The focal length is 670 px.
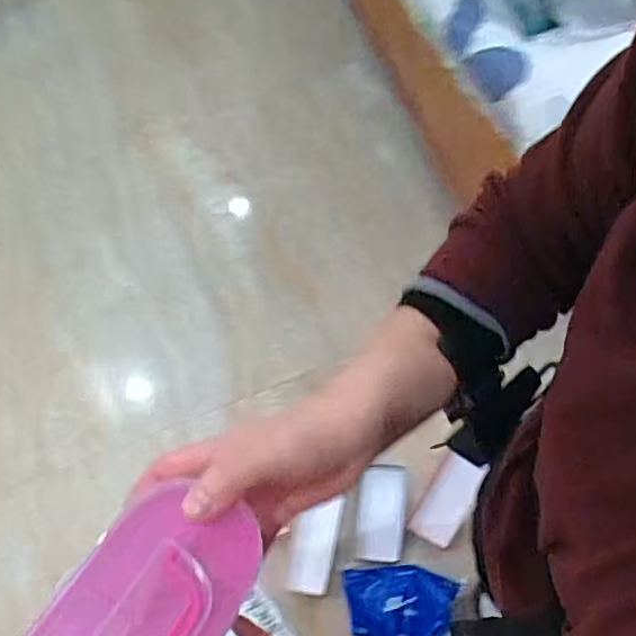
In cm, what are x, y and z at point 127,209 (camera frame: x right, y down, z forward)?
(-47.3, -25.7, 183.1)

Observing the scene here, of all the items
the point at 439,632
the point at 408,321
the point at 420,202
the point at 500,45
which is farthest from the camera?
the point at 420,202

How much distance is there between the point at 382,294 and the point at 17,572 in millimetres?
1017

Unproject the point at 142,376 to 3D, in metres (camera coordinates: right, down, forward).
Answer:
(-0.398, 0.144, 1.587)

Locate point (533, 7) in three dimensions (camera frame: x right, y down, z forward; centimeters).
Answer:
(31.4, -43.7, 103.6)

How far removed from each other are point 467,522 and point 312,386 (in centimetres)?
47.8

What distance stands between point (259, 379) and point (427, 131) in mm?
660

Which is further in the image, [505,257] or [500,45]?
[500,45]

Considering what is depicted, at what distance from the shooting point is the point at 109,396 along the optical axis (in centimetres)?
157.8

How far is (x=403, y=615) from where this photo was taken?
1217 millimetres

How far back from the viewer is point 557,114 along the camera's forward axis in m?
1.025

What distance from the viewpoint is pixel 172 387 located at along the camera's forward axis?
1.609 m

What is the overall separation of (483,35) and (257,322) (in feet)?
2.634

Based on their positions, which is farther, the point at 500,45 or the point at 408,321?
the point at 500,45

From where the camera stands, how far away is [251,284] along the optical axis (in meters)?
1.700

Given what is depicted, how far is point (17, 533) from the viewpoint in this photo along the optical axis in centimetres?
148.7

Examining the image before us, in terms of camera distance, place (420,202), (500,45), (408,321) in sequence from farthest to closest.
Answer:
1. (420,202)
2. (500,45)
3. (408,321)

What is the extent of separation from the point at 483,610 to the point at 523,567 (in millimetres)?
894

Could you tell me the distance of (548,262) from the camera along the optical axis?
395 mm

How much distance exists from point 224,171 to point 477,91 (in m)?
0.968

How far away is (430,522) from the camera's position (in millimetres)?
1318

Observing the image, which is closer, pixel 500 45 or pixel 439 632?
pixel 500 45

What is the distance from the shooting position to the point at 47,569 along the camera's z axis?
1.477 metres
